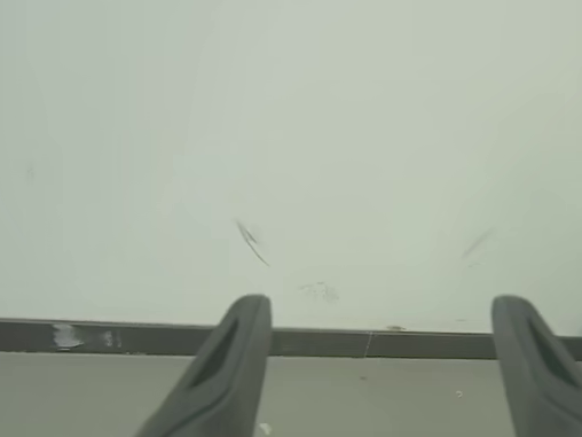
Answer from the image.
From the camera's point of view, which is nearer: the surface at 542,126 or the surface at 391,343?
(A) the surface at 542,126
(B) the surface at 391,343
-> A
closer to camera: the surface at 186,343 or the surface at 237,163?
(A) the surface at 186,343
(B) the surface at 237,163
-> B
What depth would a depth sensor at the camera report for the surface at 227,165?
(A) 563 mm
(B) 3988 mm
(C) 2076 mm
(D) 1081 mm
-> A
